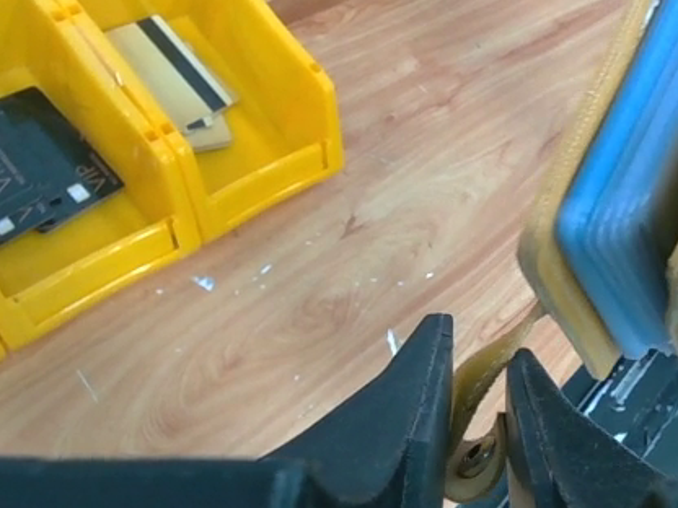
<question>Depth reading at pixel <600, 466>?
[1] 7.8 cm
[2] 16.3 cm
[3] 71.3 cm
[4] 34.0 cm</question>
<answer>1</answer>
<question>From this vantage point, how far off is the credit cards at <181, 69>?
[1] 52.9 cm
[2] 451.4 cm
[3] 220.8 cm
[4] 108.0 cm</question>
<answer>1</answer>
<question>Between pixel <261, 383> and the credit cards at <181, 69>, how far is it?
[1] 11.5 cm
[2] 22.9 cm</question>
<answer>2</answer>
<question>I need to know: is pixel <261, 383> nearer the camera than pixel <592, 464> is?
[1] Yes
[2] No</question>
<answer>2</answer>
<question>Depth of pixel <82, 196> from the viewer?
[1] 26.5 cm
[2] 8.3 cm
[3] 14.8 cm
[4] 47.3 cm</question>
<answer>4</answer>
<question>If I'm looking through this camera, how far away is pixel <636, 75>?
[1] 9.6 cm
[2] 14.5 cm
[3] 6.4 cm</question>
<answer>1</answer>
